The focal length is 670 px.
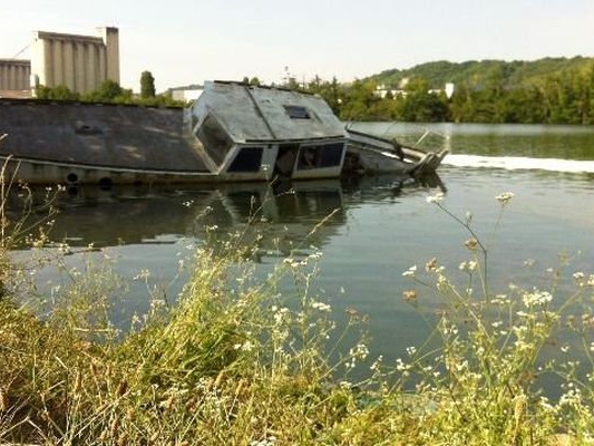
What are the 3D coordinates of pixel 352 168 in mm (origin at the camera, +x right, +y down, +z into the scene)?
(2923, -2836, 35006)

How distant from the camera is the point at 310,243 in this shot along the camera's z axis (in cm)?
1703

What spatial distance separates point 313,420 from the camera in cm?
487

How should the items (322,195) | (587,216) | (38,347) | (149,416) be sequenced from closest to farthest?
(149,416) → (38,347) → (587,216) → (322,195)

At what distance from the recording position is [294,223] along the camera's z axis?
2075 centimetres

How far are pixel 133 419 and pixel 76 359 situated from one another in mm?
1158

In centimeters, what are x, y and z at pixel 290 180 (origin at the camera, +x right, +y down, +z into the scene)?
(-32, -204, 3169)

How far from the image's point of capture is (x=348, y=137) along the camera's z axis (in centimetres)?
3226

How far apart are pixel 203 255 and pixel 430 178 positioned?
28.5 meters

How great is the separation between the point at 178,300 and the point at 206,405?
2.22 m

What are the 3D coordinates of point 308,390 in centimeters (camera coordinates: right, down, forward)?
(9, 134, 532)

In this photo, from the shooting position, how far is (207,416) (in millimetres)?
4384

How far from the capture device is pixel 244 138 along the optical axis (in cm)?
2765

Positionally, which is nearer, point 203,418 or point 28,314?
point 203,418

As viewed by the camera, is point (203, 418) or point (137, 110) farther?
point (137, 110)

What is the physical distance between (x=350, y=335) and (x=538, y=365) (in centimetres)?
257

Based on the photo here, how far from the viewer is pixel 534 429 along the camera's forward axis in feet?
14.1

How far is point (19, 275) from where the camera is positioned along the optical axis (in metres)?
7.90

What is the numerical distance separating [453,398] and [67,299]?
4460mm

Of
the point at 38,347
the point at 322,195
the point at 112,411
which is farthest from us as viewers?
the point at 322,195

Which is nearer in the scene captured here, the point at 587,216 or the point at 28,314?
the point at 28,314

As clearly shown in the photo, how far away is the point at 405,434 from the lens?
4.55 m

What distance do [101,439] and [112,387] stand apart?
1.03 meters
